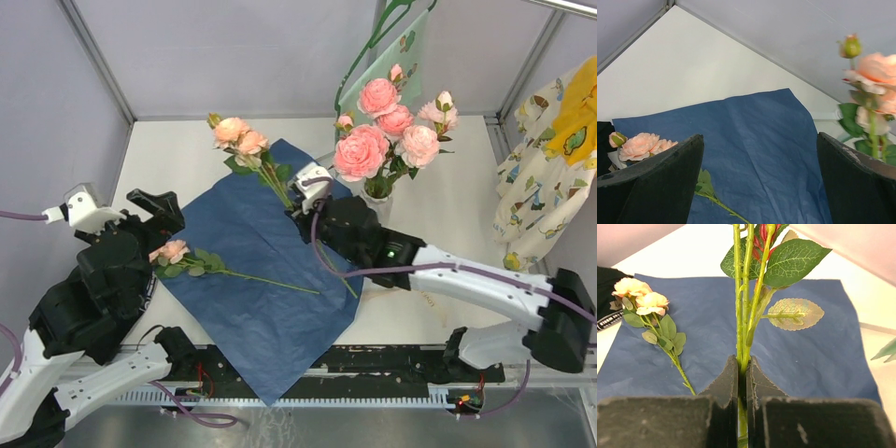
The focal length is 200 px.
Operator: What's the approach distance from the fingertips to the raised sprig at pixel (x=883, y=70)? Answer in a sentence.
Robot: The approach-axis offset between the TCP and the raised sprig at pixel (x=883, y=70) is 10.2 cm.
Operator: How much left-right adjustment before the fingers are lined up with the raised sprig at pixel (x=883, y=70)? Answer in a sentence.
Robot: The sideways correction needed to align the end effector with the raised sprig at pixel (x=883, y=70) is 14.2 cm right.
